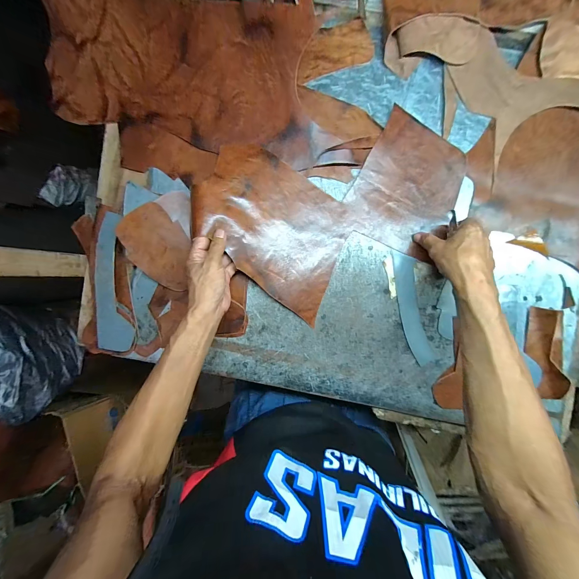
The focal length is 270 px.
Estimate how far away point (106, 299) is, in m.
0.448
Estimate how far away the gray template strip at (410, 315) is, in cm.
45.9
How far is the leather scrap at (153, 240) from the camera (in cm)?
44.6
